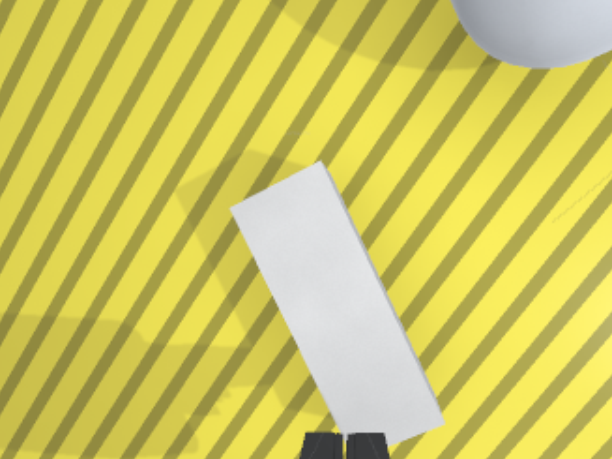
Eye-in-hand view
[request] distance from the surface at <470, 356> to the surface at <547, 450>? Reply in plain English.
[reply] ~4.9 cm
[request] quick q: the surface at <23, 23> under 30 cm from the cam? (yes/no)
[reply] yes
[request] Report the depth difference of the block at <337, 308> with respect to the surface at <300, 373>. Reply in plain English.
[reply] My estimate is -2.5 cm.
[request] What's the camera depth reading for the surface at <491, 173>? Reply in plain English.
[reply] That's 12.0 cm.
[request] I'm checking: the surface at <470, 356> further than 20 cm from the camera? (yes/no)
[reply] no
